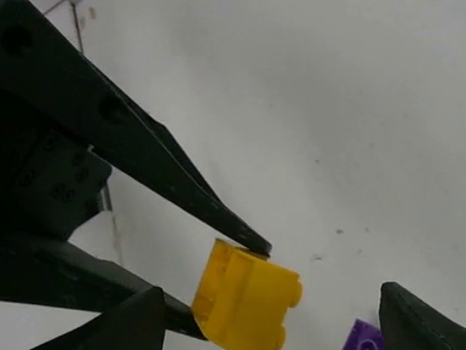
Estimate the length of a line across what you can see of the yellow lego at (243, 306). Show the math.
Real size ≈ 3.2 cm
Endpoints: (227, 349), (262, 258)
Apparent size = √((262 - 227)² + (349 - 258)²) = 97 px
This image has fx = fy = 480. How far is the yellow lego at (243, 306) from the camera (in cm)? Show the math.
Depth = focal length × real size / apparent size = 480 × 3.2 / 97 = 15.8 cm
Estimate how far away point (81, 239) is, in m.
0.505
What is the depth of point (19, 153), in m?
0.161
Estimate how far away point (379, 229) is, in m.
0.369
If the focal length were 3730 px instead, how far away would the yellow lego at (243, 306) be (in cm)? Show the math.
Depth = focal length × real size / apparent size = 3730 × 3.2 / 97 = 123.1 cm
